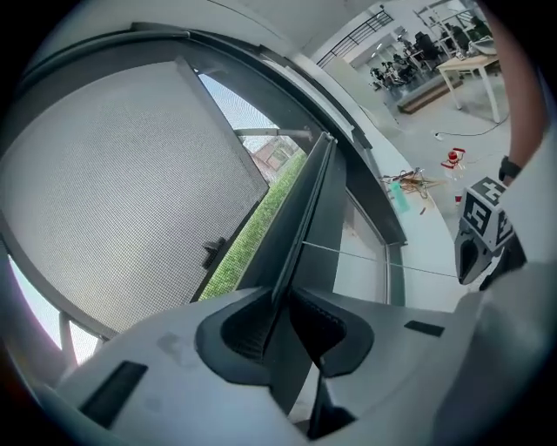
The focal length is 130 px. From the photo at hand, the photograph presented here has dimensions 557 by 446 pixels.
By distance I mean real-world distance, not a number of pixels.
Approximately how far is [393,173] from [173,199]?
1806 mm

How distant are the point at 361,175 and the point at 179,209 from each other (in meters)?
0.653

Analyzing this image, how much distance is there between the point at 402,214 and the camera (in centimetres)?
89.5

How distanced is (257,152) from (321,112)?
1.008 ft

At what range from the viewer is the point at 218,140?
449 mm

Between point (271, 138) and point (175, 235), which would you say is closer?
point (175, 235)

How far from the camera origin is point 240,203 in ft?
1.682

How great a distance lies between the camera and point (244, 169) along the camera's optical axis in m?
0.542

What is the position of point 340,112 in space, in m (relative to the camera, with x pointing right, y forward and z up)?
(0.810, 1.413, 1.504)

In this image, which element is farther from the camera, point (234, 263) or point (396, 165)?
point (396, 165)

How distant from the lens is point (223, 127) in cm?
44.7

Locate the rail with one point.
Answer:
(309,201)

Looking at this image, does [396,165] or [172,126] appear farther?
[396,165]

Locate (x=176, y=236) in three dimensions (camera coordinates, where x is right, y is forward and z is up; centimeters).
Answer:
(-30.9, 32.4, -4.3)

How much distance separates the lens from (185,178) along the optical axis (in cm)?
35.6

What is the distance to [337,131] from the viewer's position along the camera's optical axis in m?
0.371

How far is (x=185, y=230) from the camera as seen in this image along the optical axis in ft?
1.143

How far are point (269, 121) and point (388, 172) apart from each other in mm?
1471
